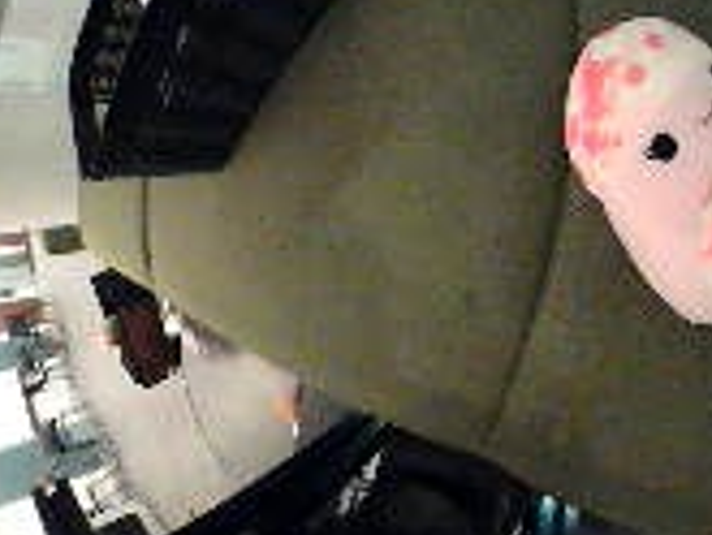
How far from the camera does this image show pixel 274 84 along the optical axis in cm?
28.5

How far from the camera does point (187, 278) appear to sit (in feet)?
1.389

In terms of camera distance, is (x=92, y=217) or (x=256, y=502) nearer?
(x=256, y=502)

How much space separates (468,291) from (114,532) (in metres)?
4.022

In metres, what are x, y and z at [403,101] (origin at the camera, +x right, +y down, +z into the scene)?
(0.036, -0.123, 0.231)

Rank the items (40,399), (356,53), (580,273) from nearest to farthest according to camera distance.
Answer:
(580,273) → (356,53) → (40,399)

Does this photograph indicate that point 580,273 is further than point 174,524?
No

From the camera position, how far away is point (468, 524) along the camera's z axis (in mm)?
335

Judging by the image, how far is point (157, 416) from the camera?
67.14 inches

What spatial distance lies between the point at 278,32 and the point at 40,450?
5428 mm

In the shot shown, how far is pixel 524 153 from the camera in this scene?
19.4 cm

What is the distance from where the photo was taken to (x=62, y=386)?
3978mm

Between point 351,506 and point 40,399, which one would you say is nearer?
point 351,506

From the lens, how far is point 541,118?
0.186m

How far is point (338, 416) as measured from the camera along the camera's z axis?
0.442 metres

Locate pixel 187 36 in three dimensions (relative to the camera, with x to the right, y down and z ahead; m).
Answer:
(-0.115, -0.172, 0.190)

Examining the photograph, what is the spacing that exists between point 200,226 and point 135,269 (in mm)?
271

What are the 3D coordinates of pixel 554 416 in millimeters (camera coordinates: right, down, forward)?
(143, 100, 196)

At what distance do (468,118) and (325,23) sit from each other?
0.156 metres

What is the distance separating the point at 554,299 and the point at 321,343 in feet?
0.657

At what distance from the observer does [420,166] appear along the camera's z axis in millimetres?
231

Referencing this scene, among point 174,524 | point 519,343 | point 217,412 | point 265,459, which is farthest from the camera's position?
point 174,524

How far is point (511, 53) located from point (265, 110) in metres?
0.220
